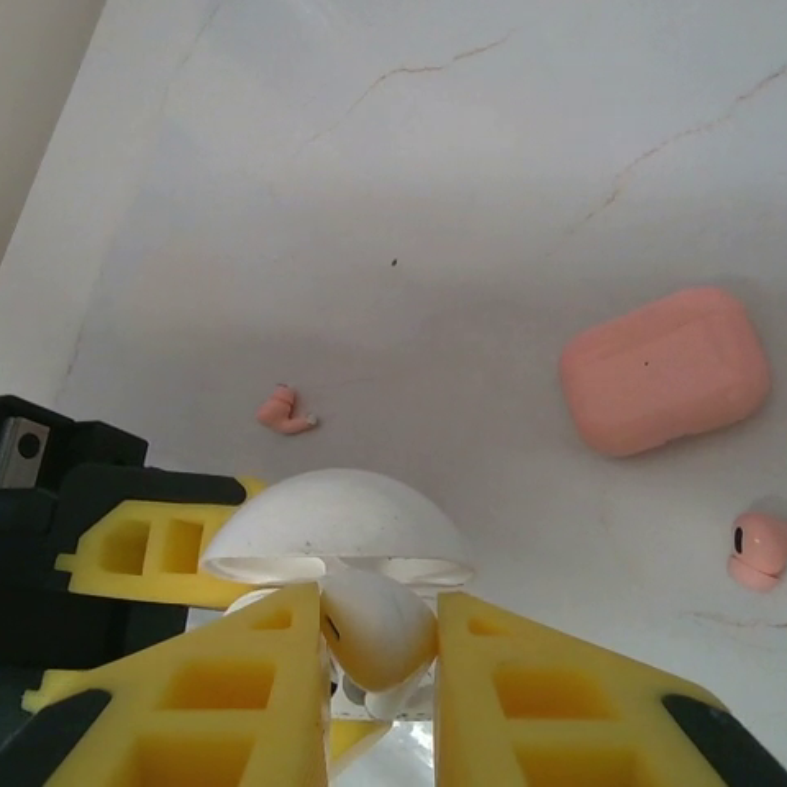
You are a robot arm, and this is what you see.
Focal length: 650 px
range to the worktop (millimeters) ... 277
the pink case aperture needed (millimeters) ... 59
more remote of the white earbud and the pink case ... pink case
